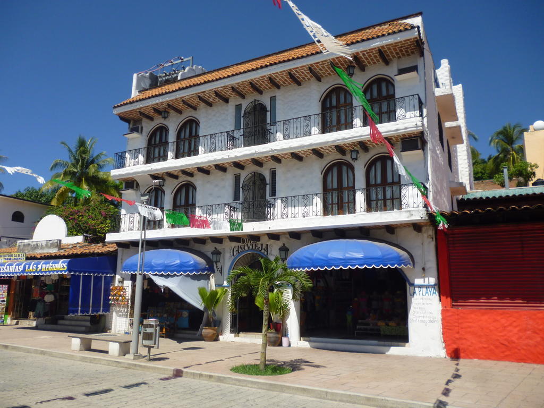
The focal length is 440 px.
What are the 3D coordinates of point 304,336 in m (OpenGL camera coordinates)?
(1.25, -5.04, -16.61)

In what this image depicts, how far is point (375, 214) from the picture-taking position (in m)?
14.4

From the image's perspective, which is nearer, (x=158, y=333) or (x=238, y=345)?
(x=158, y=333)

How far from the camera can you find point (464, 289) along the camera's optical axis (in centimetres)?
1345

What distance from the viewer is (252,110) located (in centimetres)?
1902

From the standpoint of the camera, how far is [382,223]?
46.5 ft

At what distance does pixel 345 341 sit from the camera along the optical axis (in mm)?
14977

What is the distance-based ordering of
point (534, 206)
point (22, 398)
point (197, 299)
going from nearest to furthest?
1. point (22, 398)
2. point (534, 206)
3. point (197, 299)

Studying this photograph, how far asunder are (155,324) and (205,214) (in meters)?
7.37

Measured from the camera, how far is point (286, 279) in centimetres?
1059

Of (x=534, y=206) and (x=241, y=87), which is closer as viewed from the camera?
(x=534, y=206)

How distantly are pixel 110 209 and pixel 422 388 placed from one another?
1137 inches

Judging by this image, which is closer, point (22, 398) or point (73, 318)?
point (22, 398)

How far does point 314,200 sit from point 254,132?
432 centimetres

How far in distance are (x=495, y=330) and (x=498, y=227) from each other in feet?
9.88

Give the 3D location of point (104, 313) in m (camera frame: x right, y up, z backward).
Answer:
(-7.76, -5.05, -20.14)

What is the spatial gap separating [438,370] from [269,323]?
25.2ft

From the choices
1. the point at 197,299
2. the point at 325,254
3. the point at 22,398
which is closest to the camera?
the point at 22,398

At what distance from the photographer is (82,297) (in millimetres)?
19547

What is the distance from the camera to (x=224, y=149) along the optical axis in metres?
18.9

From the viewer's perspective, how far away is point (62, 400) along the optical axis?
796 centimetres

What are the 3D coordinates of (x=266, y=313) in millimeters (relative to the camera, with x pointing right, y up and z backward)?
(-135, -2651, -10516)

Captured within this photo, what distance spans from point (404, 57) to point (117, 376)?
13649mm
